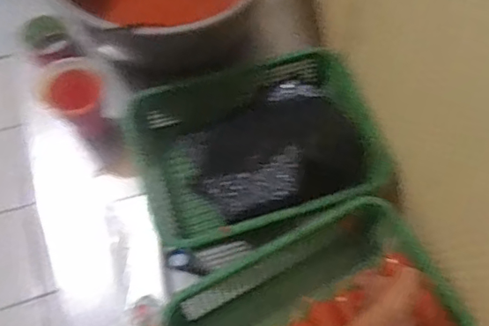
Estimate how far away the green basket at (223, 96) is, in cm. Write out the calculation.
Endpoints: (141, 178), (370, 110)
Actual size ≈ 36.4 cm
Apparent size = √((370 - 141)² + (178 - 110)²) = 239 px
Focal length ≈ 530 px
Distance = focal length × actual size / apparent size = 530 × 36.4 / 239 = 80.7 cm
